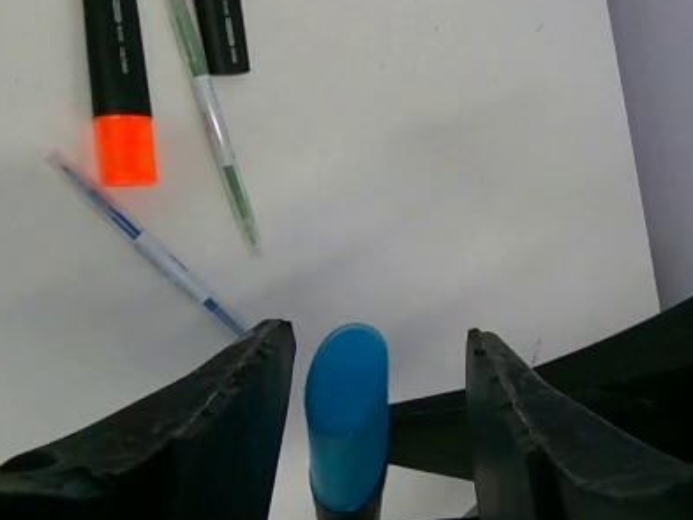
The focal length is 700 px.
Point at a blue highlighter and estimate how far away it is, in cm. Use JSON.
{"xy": [350, 376], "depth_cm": 13.3}
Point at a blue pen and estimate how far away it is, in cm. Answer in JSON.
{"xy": [149, 244], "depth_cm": 34.1}
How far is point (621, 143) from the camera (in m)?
0.678
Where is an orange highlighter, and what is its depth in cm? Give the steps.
Location: (117, 67)
Endpoints: (90, 75), (145, 70)
Apparent span = √((145 − 90)² + (75 − 70)²) = 55 px
True span ≈ 2.4 cm
Depth = focal length × true span ÷ apparent span = 700 × 2.4 ÷ 55 = 30.5 cm
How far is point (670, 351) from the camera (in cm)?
15.7
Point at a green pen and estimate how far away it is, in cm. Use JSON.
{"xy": [177, 2], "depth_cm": 35.2}
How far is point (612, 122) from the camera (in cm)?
66.7
